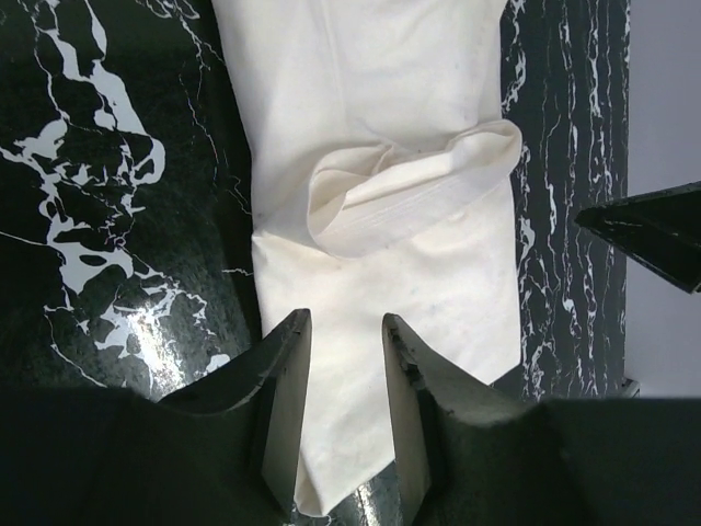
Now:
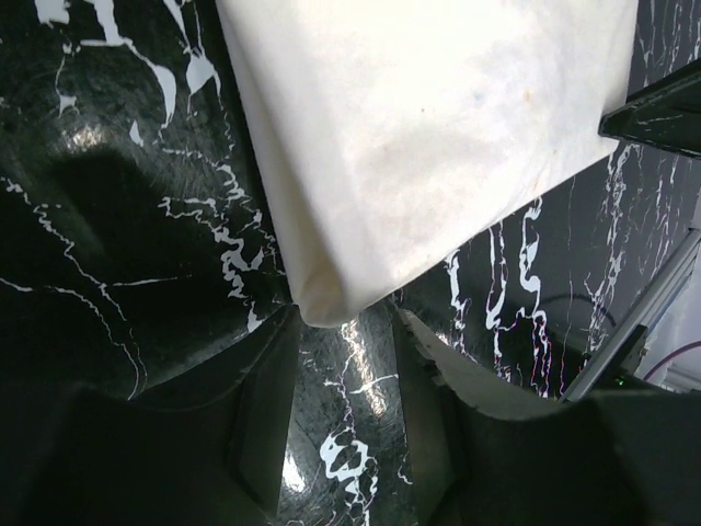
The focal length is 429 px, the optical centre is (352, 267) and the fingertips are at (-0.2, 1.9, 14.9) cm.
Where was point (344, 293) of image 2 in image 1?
[319, 502]
